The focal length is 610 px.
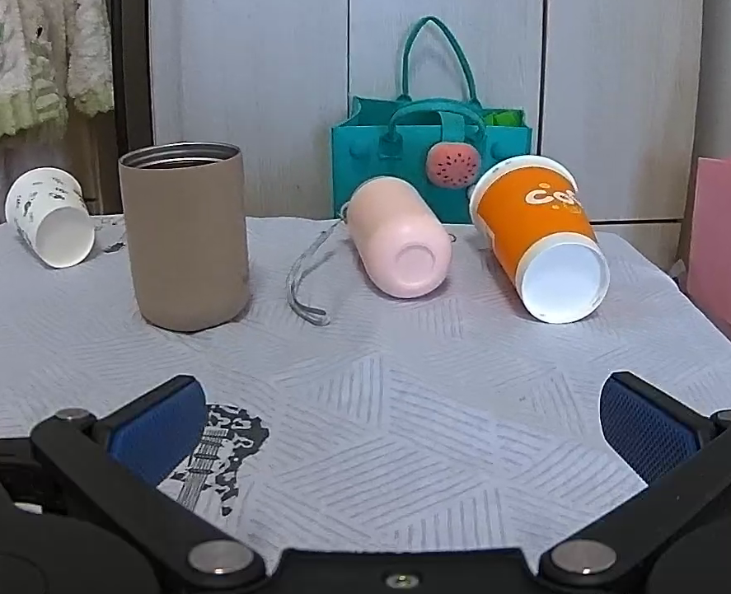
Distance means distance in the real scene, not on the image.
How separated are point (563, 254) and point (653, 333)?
0.267 feet

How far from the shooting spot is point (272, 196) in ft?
3.56

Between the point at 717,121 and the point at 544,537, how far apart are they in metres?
1.12

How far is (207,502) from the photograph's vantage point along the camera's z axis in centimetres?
23.3

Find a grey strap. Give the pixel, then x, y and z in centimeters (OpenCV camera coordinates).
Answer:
[293,283], at (-5.0, -0.9, 43.0)

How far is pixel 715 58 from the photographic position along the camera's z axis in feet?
3.33

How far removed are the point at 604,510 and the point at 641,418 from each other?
141 millimetres

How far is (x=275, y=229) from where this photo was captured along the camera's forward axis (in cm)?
54.1

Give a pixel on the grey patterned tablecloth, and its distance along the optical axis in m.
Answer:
[411,413], 0.294 m

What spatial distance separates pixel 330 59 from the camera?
0.99 meters

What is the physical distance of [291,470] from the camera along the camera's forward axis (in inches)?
9.99

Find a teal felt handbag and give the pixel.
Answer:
(424, 157)

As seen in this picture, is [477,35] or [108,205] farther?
[108,205]

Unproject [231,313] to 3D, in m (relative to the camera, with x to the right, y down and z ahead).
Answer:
(-0.082, 0.011, 0.370)

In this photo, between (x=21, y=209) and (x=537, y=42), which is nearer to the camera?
(x=21, y=209)

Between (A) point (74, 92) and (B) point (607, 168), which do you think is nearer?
(A) point (74, 92)

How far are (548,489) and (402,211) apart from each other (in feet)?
0.74

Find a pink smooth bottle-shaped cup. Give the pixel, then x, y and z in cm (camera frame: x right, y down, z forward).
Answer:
[399,236], at (2.2, -3.9, 39.2)

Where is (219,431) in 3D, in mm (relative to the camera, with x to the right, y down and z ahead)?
(-68, 63, 277)

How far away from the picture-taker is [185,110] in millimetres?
1012

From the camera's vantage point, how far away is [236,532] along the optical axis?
0.22 meters
